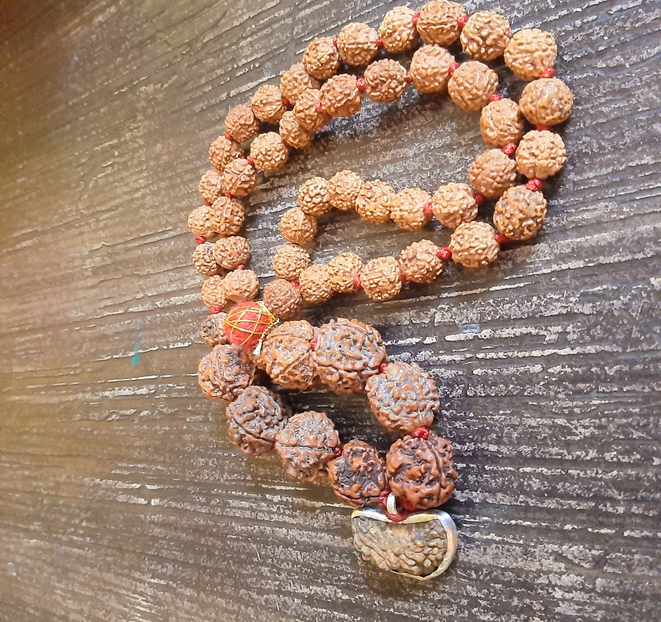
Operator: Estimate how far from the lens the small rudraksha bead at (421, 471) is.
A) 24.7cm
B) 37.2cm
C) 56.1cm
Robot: A
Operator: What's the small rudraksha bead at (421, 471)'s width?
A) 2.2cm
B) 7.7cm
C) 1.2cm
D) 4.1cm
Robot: A
